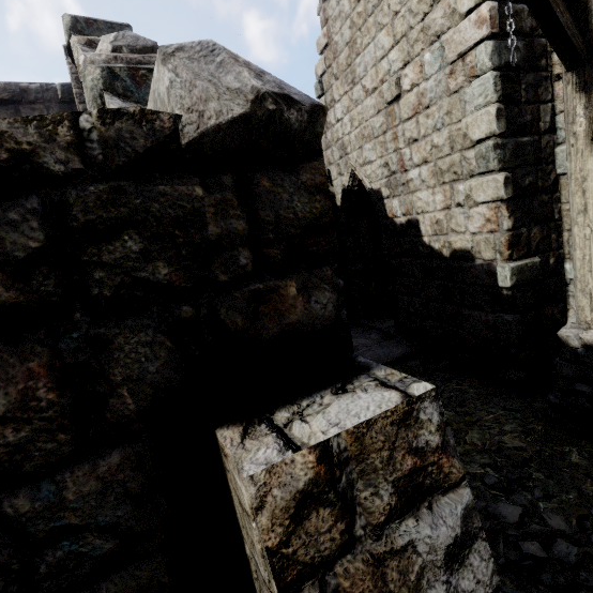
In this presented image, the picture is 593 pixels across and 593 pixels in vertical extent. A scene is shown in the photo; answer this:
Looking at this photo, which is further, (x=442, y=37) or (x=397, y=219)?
(x=397, y=219)

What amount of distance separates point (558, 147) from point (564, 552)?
16.1 ft

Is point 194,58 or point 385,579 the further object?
point 194,58

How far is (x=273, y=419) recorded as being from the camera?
133 cm

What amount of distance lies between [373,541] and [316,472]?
303 mm

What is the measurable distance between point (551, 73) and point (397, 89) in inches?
89.8

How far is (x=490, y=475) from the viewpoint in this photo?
10.7ft

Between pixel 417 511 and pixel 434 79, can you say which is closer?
pixel 417 511

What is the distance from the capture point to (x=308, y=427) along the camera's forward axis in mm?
1224

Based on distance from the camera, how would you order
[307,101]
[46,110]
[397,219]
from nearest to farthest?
[307,101] → [397,219] → [46,110]

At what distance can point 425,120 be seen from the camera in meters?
5.48

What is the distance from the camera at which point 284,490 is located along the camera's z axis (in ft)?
3.53

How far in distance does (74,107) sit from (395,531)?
11.2 m

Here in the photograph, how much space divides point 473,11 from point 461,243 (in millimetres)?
3091

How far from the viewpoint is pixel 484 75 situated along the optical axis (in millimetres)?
4257

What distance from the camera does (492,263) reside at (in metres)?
4.87

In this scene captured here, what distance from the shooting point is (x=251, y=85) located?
1337mm

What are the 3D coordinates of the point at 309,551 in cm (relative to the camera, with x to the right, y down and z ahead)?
(4, 78, 107)

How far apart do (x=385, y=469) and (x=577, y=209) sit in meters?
3.81

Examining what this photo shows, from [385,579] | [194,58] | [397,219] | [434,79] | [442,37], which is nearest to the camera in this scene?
[385,579]

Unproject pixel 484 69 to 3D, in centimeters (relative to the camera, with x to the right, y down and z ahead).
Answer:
(244, -294, 422)

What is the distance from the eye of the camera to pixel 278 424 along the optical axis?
1.28m

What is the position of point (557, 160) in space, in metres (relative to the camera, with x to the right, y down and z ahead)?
(3.75, -1.96, 4.68)
